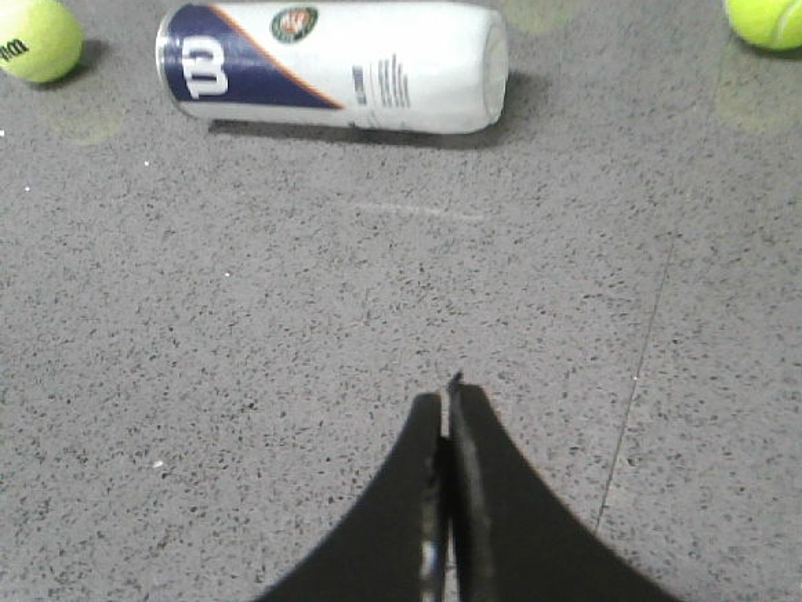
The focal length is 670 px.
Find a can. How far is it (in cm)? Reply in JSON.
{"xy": [421, 66], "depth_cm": 34.8}
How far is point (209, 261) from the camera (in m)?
0.38
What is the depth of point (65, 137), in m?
0.49
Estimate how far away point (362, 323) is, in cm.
33.0
